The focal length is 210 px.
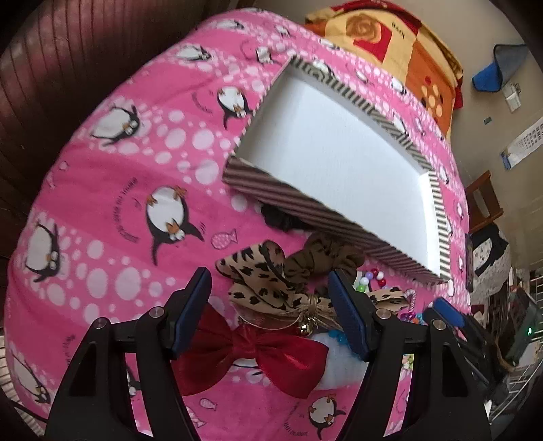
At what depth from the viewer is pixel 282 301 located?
13.2cm

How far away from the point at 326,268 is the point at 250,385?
0.112 m

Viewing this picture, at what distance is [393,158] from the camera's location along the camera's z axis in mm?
295

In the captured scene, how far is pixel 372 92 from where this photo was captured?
324 millimetres

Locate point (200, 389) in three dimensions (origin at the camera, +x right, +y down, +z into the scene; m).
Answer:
(-0.043, 0.104, 0.095)

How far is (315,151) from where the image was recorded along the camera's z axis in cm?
21.6

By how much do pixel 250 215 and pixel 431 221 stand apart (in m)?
0.314

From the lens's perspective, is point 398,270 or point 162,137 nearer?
point 162,137

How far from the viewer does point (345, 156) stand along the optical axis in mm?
237

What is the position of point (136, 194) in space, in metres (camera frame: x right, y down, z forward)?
(-0.102, -0.022, 0.138)

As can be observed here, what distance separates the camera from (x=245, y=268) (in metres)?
0.108

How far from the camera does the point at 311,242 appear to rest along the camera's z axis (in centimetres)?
17.4

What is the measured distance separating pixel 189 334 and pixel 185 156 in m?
0.137

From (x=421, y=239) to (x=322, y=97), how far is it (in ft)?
0.875

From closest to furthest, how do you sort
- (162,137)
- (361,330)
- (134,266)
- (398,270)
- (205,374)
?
(361,330) → (205,374) → (134,266) → (162,137) → (398,270)

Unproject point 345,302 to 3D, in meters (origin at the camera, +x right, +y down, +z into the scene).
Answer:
(0.035, 0.037, 0.087)

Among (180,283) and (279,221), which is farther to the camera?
(279,221)

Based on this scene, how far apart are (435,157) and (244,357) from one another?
55.8cm

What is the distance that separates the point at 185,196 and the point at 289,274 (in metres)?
0.099

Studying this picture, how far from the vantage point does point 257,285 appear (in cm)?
11.7

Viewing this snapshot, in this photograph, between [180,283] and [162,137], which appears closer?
[180,283]

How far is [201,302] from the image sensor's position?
0.309 feet

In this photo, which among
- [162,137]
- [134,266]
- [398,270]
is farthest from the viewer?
[398,270]
